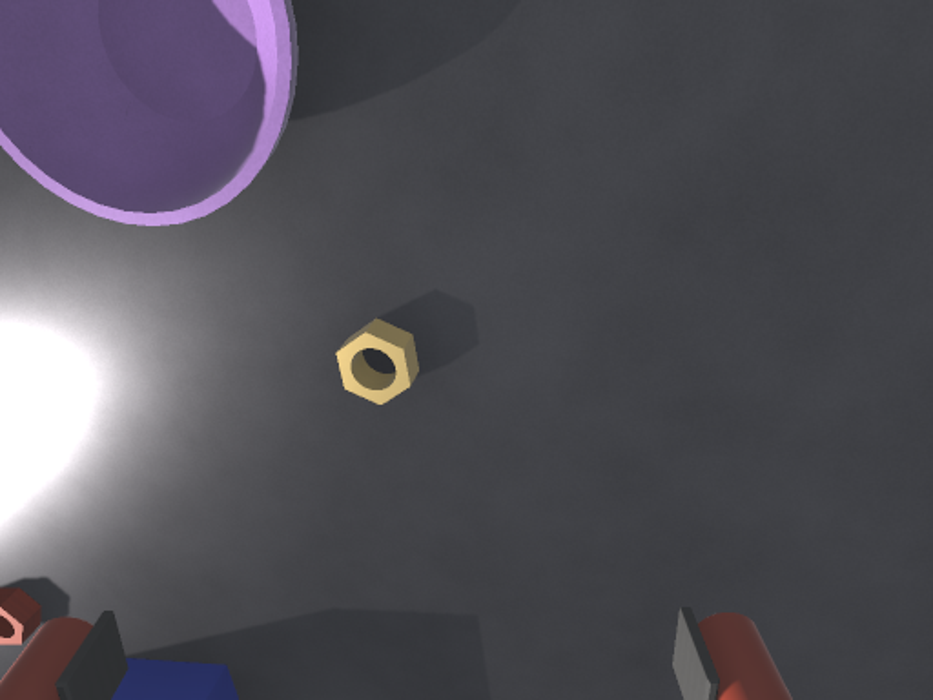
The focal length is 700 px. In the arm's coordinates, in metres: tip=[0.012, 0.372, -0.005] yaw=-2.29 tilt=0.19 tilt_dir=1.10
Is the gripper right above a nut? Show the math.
Nut: at (369, 376)
Where the gripper would land: (473, 419)
Offset right in the image ≈ -0.030 m
Offset up in the image ≈ 0.014 m
Image right, in the arm's axes = (cos(yaw), sin(yaw)) = (cos(-2.29), sin(-2.29)) = (-0.659, -0.752)
Image up, in the arm's axes = (-sin(yaw), cos(yaw)) = (0.752, -0.659)
Move = offset right · image right + offset up · image up = -0.030 · (-0.659, -0.752) + 0.014 · (0.752, -0.659) = (0.030, 0.013) m
New position = tip + move = (0.012, 0.372) + (0.030, 0.013) = (0.042, 0.385) m
Distance to move = √(0.030² + 0.013²) = 0.033 m
Lined up (within 0.02 m)? 0.033 ≥ 0.02, so no
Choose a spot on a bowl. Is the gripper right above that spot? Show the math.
Bowl: at (146, 99)
Where the gripper would land: (473, 419)
Offset right in the image ≈ -0.081 m
Offset up in the image ≈ 0.088 m
Image right, in the arm's axes = (cos(yaw), sin(yaw)) = (cos(-2.29), sin(-2.29)) = (-0.659, -0.752)
Image up, in the arm's axes = (-sin(yaw), cos(yaw)) = (0.752, -0.659)
Move = offset right · image right + offset up · image up = -0.081 · (-0.659, -0.752) + 0.088 · (0.752, -0.659) = (0.120, 0.003) m
New position = tip + move = (0.012, 0.372) + (0.120, 0.003) = (0.132, 0.375) m
Distance to move = √(0.120² + 0.003²) = 0.120 m
Lined up (within 0.02 m)? 0.120 ≥ 0.02, so no
